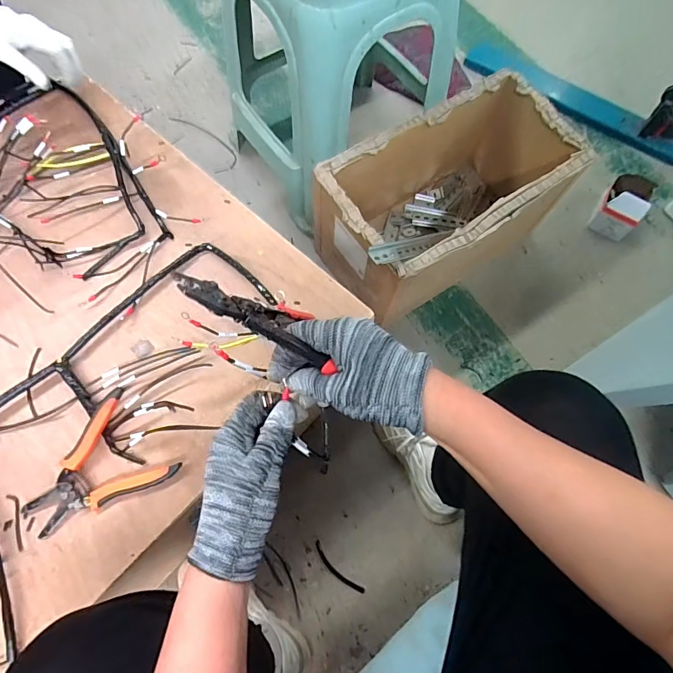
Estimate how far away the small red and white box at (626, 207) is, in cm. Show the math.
Edges: (643, 176), (605, 238)
Real size ≈ 16.3 cm
Apparent size = √((643 - 605)² + (238 - 176)²) = 73 px
Focal length ≈ 430 px
Distance = focal length × real size / apparent size = 430 × 16.3 / 73 = 96.0 cm
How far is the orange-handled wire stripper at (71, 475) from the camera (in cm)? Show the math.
Edges: (120, 390), (39, 538)
Real size ≈ 19.1 cm
Apparent size = √((120 - 39)² + (538 - 390)²) = 169 px
Distance = focal length × real size / apparent size = 430 × 19.1 / 169 = 48.6 cm
